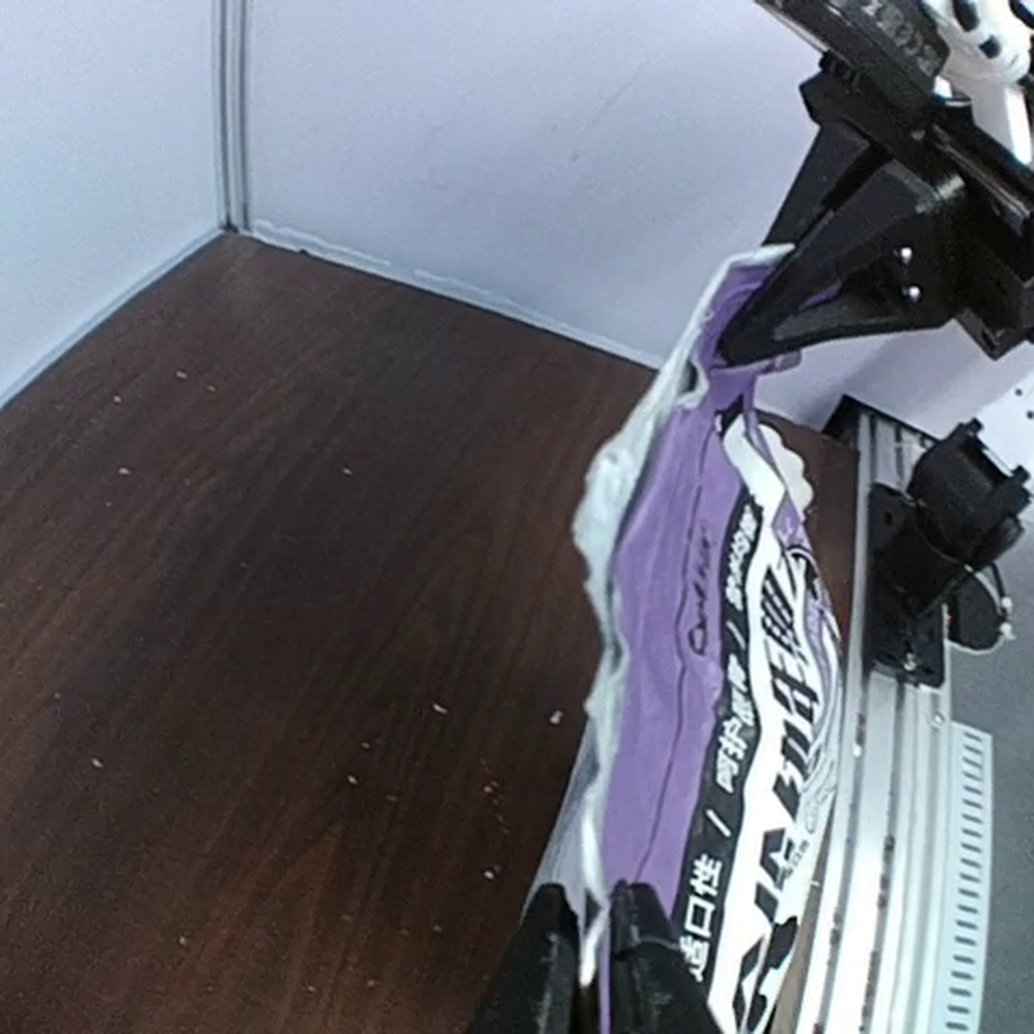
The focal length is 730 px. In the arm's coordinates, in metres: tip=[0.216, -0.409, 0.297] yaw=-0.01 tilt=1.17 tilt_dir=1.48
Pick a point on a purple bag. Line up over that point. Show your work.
Purple bag: pixel (705, 774)
Spot straight below the gripper: (594, 916)
Error right in the image: about 0.031 m
Error up in the image: about 0.039 m
Image right, in the arm's axes = (cos(yaw), sin(yaw)) = (cos(-0.01), sin(-0.01)) = (1.000, -0.010)
Image up, in the arm's axes = (-sin(yaw), cos(yaw)) = (0.010, 1.000)
Move = error right * image right + error up * image up = 0.031 * (1.000, -0.010) + 0.039 * (0.010, 1.000) = (0.031, 0.039) m
Target = tip + move = (0.216, -0.409) + (0.031, 0.039) = (0.247, -0.370) m
Distance to move = sqrt(0.031^2 + 0.039^2) = 0.050 m
Lined up to begin with (within 0.02 m)? 0.050 >= 0.02, so no
